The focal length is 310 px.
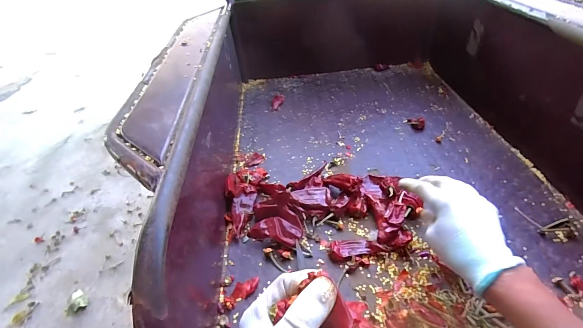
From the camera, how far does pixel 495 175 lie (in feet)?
1.75

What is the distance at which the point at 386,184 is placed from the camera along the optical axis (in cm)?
48.2

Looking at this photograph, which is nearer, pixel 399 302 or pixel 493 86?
pixel 399 302

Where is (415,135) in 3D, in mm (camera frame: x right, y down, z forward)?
(259, -58, 644)

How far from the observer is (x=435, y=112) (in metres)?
0.70

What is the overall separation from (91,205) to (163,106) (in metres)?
0.99

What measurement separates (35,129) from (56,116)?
15.7 cm

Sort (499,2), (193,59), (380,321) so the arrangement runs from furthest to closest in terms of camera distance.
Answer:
(499,2) → (193,59) → (380,321)

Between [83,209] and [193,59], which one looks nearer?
[193,59]

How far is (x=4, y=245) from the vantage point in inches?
40.62

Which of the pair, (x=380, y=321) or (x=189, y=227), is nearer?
(x=380, y=321)

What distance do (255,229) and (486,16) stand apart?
23.82 inches

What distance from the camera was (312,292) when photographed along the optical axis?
22.8 cm

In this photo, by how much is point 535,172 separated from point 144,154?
602 mm

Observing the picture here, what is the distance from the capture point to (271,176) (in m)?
0.58

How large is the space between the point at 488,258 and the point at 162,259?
11.51 inches

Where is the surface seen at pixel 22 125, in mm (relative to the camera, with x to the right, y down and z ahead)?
(-1272, -182, 1464)

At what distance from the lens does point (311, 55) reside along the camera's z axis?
0.92 m

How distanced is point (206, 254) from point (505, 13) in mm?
639

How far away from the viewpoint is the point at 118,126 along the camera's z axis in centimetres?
33.4

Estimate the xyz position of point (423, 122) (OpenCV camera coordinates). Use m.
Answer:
(0.277, -0.087, 0.651)

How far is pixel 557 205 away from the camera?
47.4 cm

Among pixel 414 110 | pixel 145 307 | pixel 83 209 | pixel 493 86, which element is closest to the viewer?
pixel 145 307
